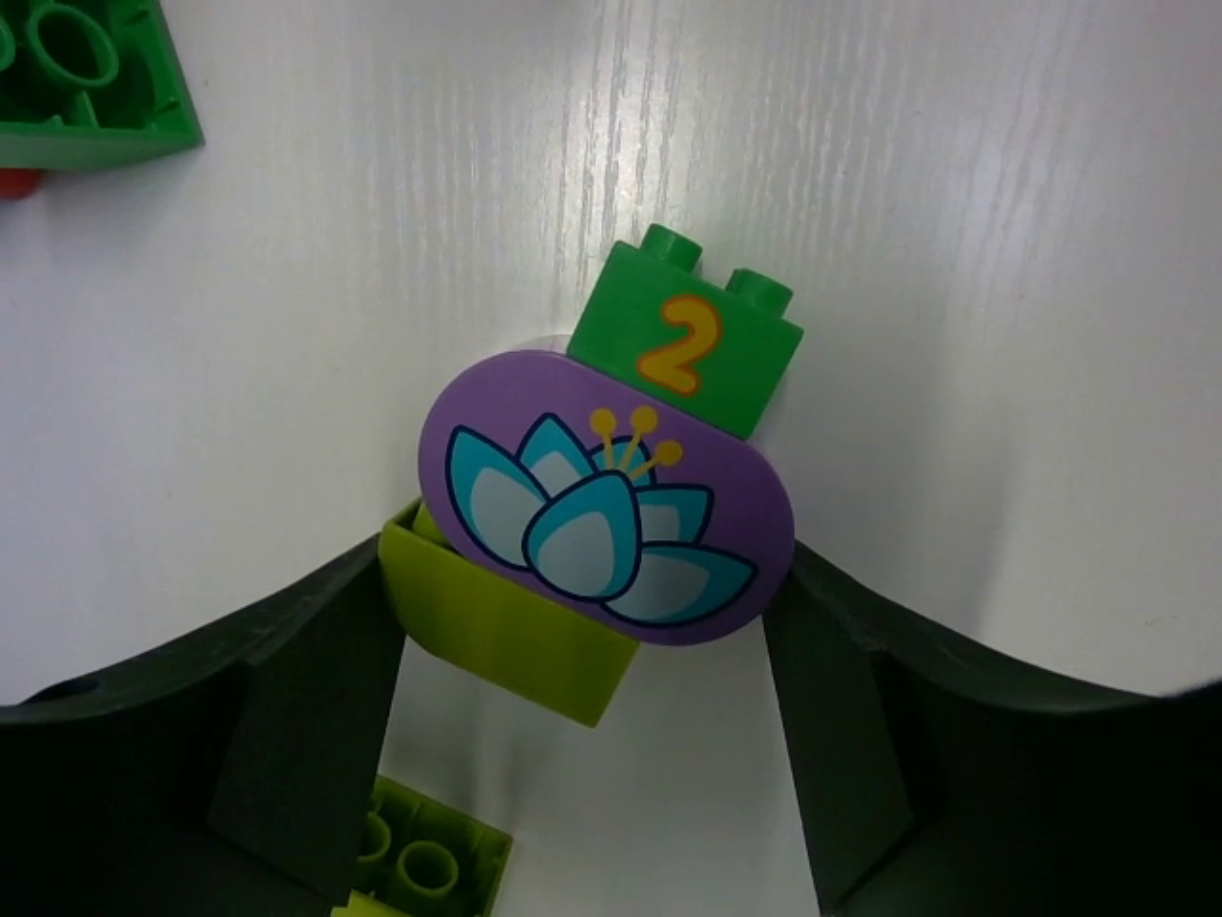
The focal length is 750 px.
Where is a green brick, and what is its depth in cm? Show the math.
Location: (707, 348)
Endpoints: (598, 283), (782, 372)
Size in the image = √((782 − 598)² + (372 − 283)²) = 204 px
True size ≈ 3.1 cm
Depth = focal length × true size / size in the image = 750 × 3.1 / 204 = 11.4 cm
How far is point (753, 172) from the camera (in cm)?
13.5
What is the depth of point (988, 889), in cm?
6.5
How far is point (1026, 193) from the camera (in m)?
0.132
